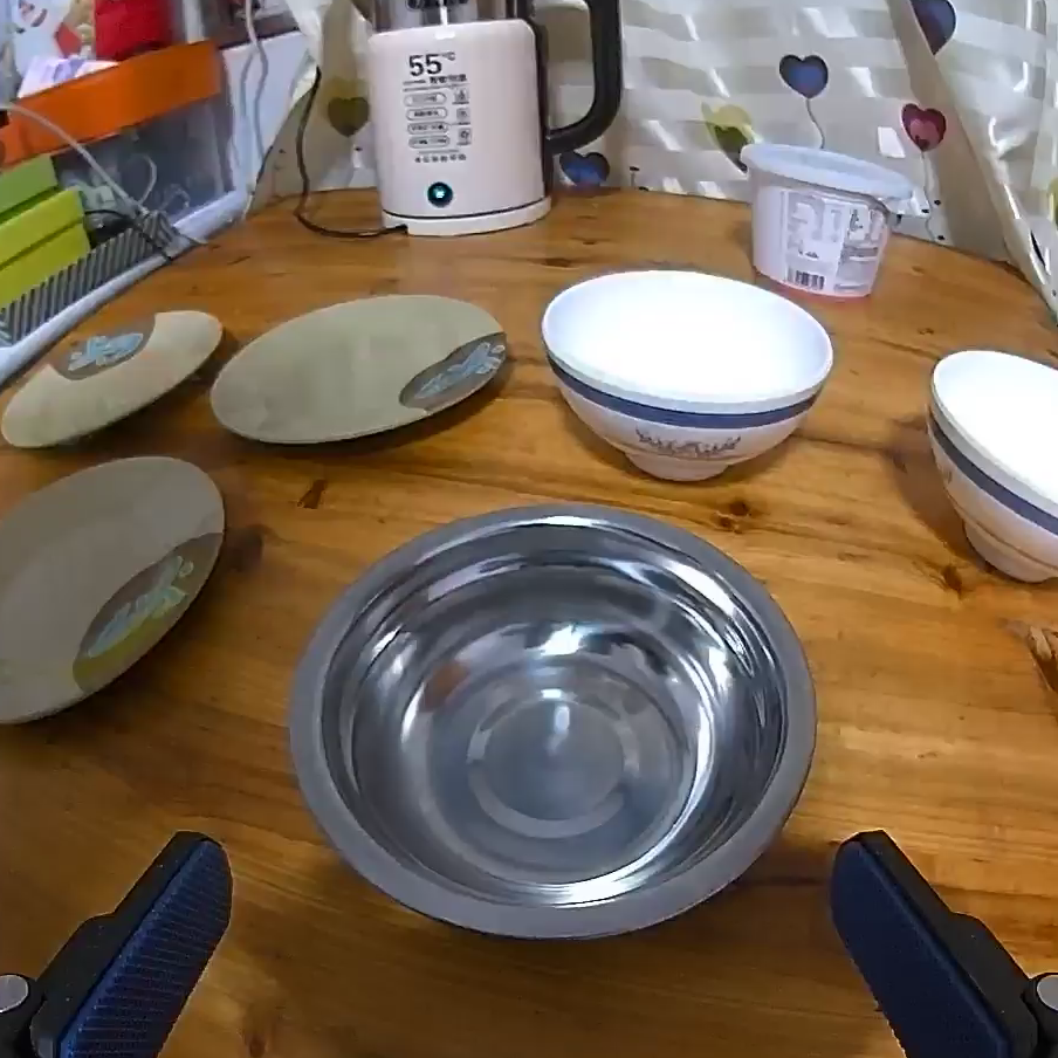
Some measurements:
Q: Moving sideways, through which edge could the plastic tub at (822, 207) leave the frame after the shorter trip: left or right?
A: Right
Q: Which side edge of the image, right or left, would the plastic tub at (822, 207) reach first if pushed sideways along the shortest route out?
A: Right
